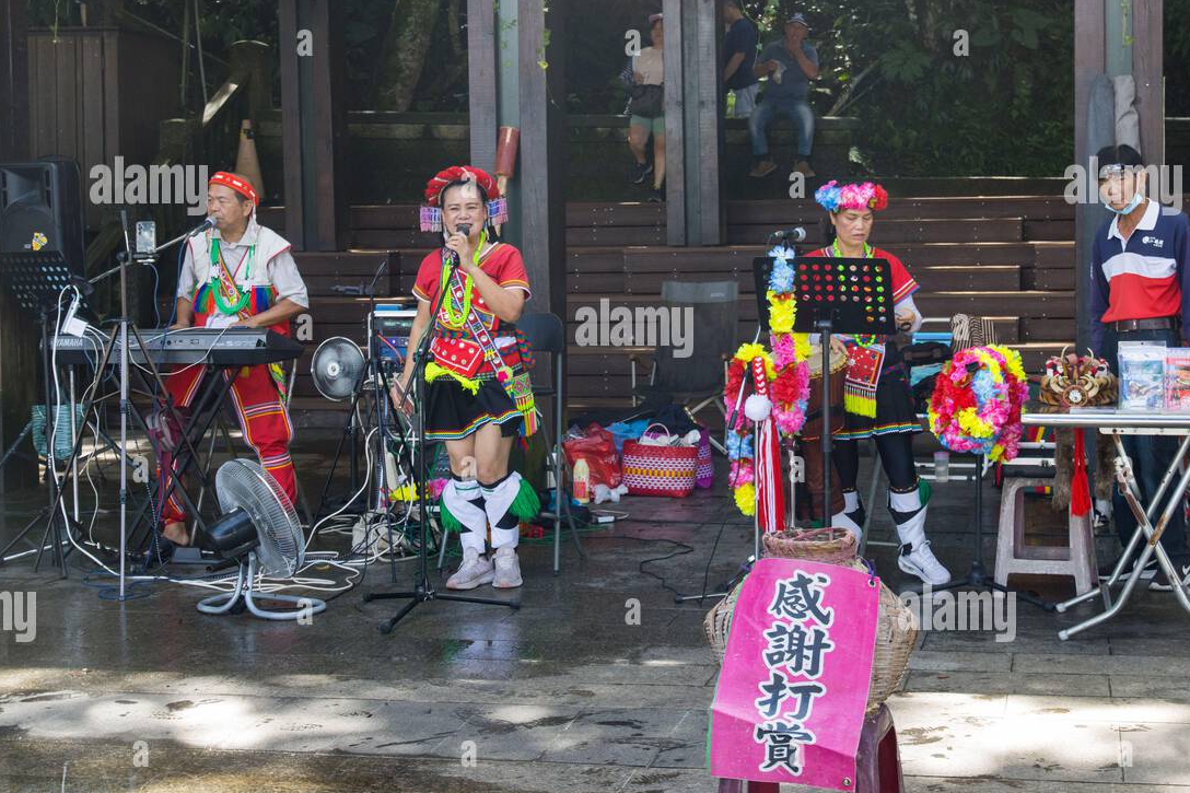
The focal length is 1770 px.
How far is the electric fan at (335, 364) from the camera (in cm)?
861.7
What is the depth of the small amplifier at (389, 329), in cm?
926.6
